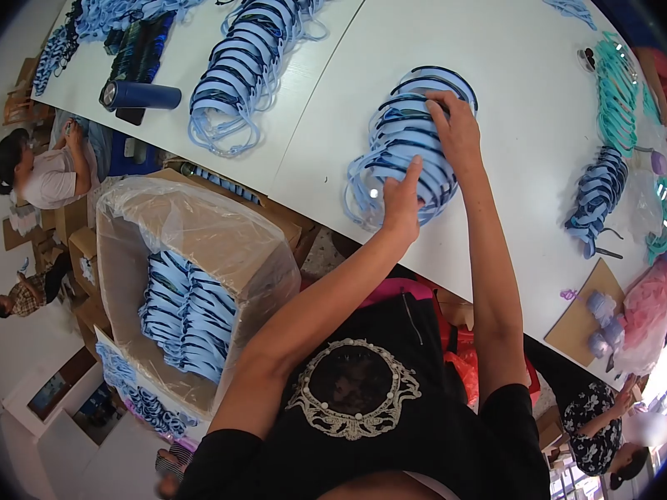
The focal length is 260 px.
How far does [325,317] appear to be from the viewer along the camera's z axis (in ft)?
1.045

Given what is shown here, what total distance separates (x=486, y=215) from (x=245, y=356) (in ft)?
1.279

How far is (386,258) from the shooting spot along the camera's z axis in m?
0.349

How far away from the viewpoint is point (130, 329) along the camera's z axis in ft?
1.941

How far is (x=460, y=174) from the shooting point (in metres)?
0.343

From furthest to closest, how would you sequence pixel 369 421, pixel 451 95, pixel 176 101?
1. pixel 176 101
2. pixel 451 95
3. pixel 369 421

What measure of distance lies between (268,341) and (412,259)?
1.302 feet

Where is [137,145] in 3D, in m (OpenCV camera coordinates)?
(-1.451, -0.786, 1.376)

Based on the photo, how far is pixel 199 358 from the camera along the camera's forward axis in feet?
1.980

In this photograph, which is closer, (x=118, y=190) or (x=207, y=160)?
(x=118, y=190)

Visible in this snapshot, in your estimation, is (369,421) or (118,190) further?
(118,190)

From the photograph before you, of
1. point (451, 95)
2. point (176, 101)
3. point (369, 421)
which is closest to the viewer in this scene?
point (369, 421)

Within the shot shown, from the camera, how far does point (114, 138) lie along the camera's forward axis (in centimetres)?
96.5

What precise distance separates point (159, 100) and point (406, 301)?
2.701ft

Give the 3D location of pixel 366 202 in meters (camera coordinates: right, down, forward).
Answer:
(0.069, -0.100, 0.531)

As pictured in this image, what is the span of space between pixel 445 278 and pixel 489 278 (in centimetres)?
24.9

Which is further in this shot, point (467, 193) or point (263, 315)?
point (263, 315)

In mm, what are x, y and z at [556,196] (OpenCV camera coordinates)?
(587, -142, 475)

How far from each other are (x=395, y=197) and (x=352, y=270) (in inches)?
5.11

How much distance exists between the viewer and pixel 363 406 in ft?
0.843

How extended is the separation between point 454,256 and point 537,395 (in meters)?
1.471

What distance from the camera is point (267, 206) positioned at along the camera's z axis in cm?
61.1

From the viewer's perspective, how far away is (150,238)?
0.330 meters
